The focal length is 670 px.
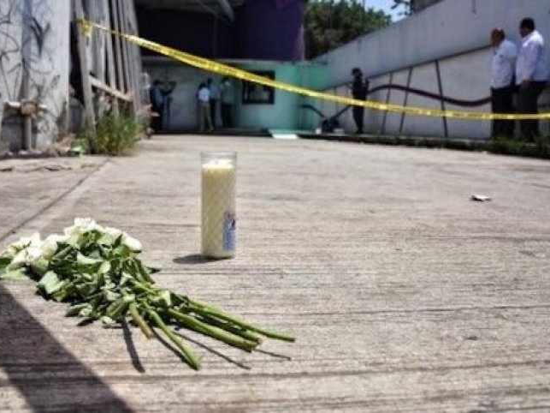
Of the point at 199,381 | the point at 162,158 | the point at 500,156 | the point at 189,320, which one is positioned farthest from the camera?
the point at 500,156

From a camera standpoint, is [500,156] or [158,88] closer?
[500,156]

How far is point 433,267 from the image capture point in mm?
2711

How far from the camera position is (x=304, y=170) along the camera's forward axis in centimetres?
707

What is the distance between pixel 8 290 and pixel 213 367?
34.9 inches

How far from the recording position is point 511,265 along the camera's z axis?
9.16ft

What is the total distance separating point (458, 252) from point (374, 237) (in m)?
0.44

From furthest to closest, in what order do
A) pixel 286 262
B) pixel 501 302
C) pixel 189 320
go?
pixel 286 262 → pixel 501 302 → pixel 189 320

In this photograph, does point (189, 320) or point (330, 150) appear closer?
point (189, 320)

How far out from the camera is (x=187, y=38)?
80.8ft

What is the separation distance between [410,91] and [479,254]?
14820mm

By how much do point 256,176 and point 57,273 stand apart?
4.17 meters

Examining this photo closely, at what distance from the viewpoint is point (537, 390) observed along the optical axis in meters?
1.54

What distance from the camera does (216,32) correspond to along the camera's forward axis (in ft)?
82.2

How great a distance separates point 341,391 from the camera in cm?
150

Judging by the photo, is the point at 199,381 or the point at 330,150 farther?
the point at 330,150

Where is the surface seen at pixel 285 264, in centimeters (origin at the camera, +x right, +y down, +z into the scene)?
(4, 23, 270)

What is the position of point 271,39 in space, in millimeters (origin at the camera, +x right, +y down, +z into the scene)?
(-130, -6167, 25007)

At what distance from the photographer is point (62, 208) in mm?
3746

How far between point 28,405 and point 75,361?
243 mm

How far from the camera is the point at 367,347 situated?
178 centimetres

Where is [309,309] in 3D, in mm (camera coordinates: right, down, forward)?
(105, 318, 2087)

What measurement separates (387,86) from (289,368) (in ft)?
58.9
